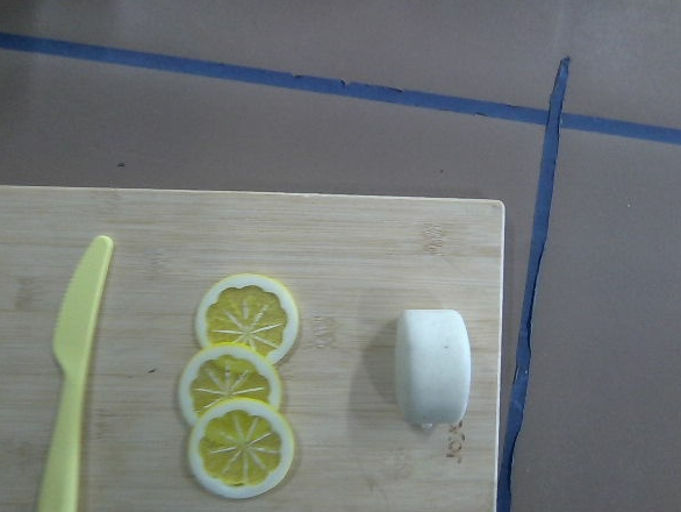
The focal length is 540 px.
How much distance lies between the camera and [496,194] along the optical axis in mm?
344

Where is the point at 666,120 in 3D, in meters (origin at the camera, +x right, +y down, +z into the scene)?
(0.209, -0.087, 0.351)

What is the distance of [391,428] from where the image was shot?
32.0 cm

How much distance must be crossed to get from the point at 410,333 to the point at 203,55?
0.700ft

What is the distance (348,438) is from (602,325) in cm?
17.4

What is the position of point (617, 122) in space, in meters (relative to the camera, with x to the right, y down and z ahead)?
(0.177, -0.085, 0.350)

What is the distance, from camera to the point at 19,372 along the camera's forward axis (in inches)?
12.26

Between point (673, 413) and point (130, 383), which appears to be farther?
point (673, 413)

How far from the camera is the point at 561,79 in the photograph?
35.0cm

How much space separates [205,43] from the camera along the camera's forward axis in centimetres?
34.0

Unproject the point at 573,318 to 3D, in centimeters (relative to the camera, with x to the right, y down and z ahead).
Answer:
(14.6, 3.9, 34.2)

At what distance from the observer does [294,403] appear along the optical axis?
31.8 cm

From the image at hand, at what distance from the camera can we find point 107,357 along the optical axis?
1.031 ft

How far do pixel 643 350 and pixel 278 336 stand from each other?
229mm

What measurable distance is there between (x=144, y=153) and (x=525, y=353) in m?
0.27

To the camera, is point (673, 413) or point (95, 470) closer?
point (95, 470)

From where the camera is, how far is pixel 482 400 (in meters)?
0.32

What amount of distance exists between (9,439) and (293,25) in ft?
0.99

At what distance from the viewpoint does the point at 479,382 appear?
0.32 meters
